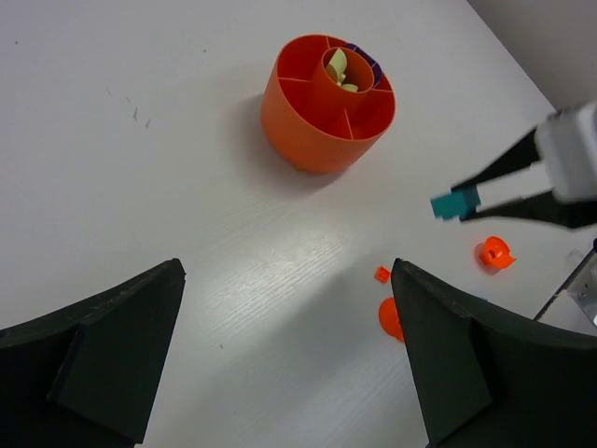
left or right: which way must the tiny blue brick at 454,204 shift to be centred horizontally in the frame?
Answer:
Left
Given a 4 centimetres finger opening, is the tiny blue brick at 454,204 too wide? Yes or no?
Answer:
No
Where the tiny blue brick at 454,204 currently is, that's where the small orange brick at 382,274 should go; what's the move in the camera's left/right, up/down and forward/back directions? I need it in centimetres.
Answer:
3.3 centimetres right, 7.9 centimetres up and 13.2 centimetres back
